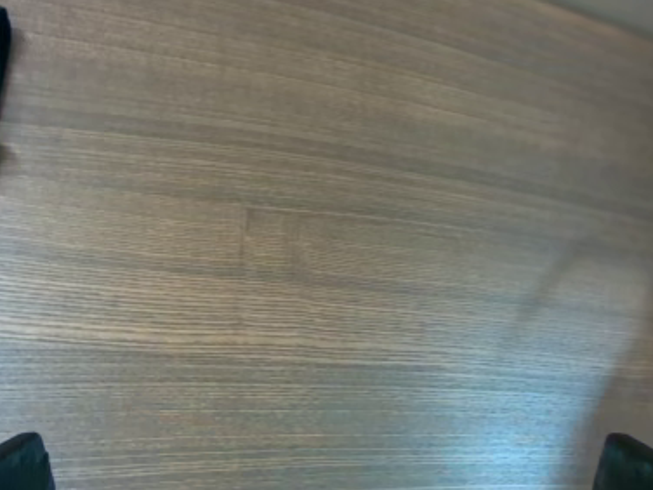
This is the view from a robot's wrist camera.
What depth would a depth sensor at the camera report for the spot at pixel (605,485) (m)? 0.091 m
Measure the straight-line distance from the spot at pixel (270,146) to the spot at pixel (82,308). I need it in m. 0.168 m
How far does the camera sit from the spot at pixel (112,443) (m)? 0.306 m
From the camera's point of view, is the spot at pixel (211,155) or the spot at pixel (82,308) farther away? the spot at pixel (211,155)
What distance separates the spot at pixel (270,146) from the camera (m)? 0.406 m
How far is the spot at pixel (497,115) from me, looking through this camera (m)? 0.499 m
